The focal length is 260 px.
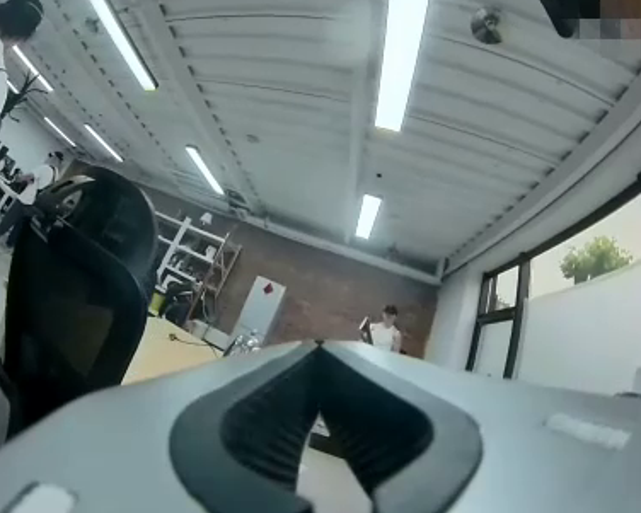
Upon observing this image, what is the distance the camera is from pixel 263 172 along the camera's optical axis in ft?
9.462

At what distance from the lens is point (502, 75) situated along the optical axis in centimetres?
99.0

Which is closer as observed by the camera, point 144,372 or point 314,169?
point 144,372

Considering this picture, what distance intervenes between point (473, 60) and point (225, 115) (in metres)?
2.041

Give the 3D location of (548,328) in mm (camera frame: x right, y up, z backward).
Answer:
(1710, -587, -1588)

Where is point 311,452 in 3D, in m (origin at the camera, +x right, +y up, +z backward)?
(-0.060, -1.381, -1.619)

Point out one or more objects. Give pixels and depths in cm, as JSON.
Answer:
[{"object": "tabletop", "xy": [178, 358], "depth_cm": 76.1}]

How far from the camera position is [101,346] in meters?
0.242

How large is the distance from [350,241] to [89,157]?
5.143 meters

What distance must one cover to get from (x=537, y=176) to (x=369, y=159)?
1318mm

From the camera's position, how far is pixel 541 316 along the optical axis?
169.4 centimetres

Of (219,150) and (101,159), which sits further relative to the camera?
(101,159)

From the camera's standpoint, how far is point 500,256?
7.564ft

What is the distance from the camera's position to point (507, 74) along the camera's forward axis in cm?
96.8

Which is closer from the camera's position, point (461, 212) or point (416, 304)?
point (461, 212)

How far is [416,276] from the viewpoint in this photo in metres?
3.532

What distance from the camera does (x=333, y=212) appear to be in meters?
3.194

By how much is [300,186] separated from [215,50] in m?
1.682
